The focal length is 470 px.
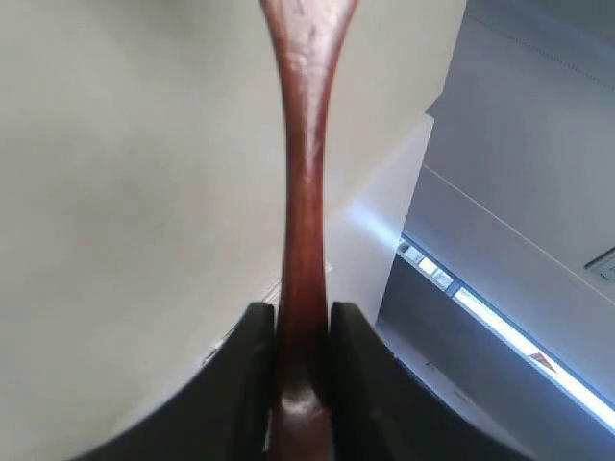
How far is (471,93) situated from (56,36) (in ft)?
3.388

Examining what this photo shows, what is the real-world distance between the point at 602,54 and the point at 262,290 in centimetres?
65.6

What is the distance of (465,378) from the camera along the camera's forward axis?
105.76 inches

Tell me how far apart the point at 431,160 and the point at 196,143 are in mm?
1256

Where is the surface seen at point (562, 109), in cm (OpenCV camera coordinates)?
(49.5, -19.6, 92.2)

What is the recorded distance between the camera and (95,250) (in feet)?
0.874

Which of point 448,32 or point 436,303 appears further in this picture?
point 436,303

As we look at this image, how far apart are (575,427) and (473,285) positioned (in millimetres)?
850

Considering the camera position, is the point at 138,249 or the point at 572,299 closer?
the point at 138,249

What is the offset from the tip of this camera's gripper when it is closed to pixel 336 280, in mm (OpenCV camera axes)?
(51, 82, 655)

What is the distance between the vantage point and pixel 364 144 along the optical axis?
48.2cm

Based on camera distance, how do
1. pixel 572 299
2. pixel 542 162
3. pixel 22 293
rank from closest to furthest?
pixel 22 293, pixel 542 162, pixel 572 299

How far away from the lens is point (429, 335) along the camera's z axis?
2.612 m

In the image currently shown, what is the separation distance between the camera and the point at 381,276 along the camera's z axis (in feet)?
3.623

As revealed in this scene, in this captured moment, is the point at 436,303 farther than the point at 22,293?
Yes

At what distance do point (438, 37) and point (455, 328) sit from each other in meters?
2.056

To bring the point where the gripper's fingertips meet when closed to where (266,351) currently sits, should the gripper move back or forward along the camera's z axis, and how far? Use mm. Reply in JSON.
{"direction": "back", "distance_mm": 27}

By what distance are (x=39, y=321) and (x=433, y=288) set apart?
2014mm

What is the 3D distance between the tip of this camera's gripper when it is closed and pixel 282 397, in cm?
2.0

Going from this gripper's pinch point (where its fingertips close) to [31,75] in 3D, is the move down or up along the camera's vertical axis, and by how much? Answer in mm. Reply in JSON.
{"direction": "up", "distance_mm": 82}

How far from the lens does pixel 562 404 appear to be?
2036 mm

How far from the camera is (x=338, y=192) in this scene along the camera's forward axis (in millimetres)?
512

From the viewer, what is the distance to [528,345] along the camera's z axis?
1976mm

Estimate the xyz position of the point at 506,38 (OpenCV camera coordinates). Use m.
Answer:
(0.367, -0.316, 0.875)

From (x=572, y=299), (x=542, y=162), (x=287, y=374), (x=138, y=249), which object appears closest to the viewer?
(x=287, y=374)

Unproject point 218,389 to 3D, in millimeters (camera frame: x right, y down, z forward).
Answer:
(-14, 29, 77)

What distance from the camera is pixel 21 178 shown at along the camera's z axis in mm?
199
